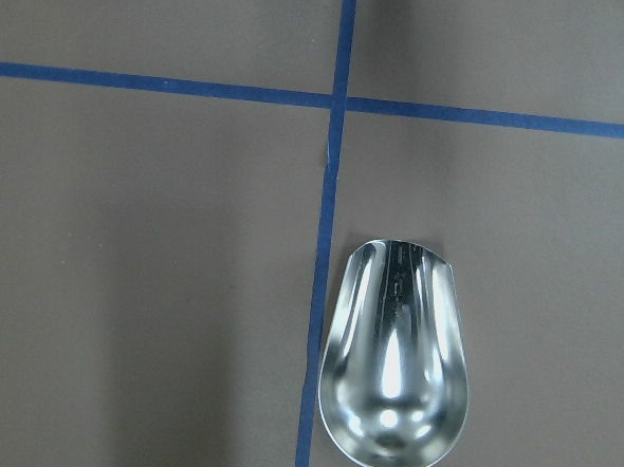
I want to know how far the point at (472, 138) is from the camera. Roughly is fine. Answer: 35 centimetres.
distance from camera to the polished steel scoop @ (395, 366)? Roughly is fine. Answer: 34 centimetres.
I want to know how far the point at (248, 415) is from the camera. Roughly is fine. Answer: 35 centimetres.
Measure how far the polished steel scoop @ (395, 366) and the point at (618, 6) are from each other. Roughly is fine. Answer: 30 centimetres.
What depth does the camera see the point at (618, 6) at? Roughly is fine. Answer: 35 centimetres.
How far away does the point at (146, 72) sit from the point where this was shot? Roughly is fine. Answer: 34 centimetres.
